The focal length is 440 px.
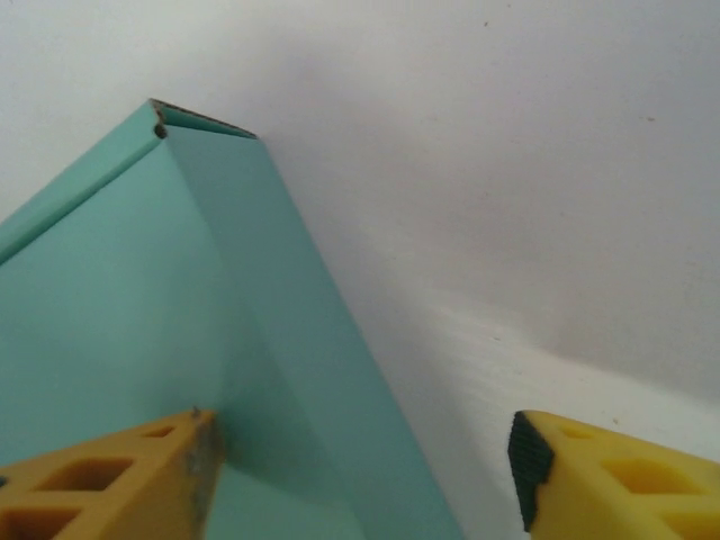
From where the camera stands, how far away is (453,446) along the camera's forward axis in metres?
0.12

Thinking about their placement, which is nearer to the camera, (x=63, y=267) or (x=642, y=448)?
(x=642, y=448)

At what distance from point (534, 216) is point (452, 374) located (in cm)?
4.6

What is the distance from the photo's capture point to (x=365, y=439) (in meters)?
0.10

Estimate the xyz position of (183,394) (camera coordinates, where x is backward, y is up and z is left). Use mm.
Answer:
(-96, -27, 39)

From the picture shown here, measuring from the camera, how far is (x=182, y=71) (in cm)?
13.0

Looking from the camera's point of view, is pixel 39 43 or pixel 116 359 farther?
pixel 39 43

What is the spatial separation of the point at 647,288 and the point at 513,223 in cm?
3.4

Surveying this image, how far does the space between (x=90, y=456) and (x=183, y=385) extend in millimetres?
25

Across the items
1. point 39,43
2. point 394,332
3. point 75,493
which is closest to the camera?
point 75,493

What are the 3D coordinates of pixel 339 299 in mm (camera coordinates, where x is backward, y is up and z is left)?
(-123, -9, 7)

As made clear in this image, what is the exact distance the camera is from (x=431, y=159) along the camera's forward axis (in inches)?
4.43

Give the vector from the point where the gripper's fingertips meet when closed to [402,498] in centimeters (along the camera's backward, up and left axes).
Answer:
(-1.3, -2.1, -0.9)

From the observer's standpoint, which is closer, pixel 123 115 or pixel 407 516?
pixel 407 516

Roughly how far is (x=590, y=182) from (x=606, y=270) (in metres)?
0.02

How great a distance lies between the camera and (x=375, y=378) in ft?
0.40

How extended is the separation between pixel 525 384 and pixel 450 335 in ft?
0.07

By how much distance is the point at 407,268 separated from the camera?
0.12 meters

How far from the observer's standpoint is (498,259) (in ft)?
0.36

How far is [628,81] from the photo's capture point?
9.7 centimetres

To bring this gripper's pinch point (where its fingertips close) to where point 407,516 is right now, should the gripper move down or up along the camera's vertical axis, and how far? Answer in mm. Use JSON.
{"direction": "down", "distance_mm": 24}

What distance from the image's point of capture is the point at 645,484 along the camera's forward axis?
2.81 inches

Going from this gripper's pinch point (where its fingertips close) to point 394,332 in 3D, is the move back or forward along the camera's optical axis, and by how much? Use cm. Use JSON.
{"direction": "forward", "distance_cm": 2.9}

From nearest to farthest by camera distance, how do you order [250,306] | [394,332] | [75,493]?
[75,493] < [250,306] < [394,332]

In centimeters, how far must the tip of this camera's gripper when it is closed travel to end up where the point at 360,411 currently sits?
1.4

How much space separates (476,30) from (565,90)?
1.01 inches

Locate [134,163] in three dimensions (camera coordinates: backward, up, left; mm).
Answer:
(-87, 21, 45)
